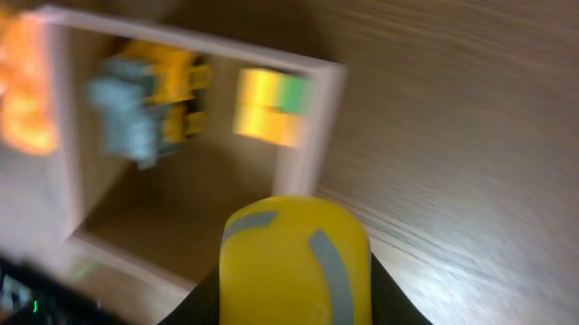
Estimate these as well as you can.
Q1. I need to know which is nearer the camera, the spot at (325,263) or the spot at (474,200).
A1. The spot at (325,263).

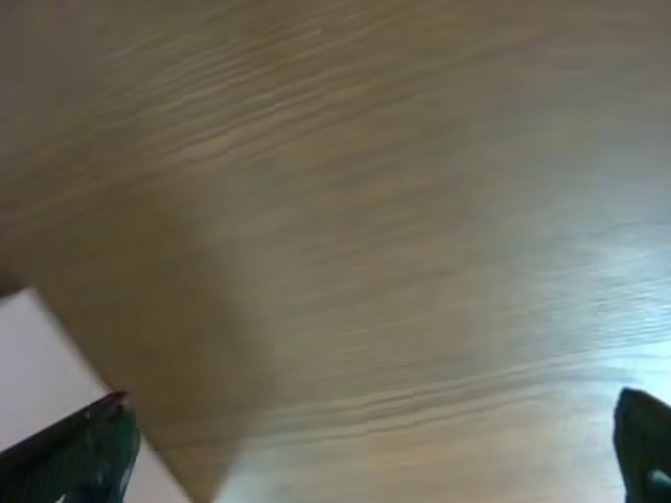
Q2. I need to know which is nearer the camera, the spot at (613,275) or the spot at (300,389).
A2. The spot at (613,275).

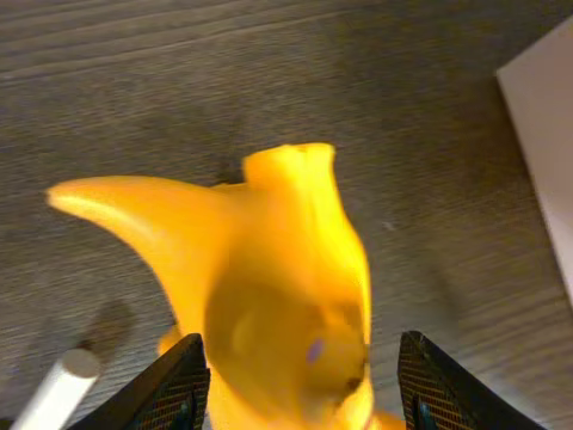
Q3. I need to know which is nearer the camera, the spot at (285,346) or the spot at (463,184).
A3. The spot at (285,346).

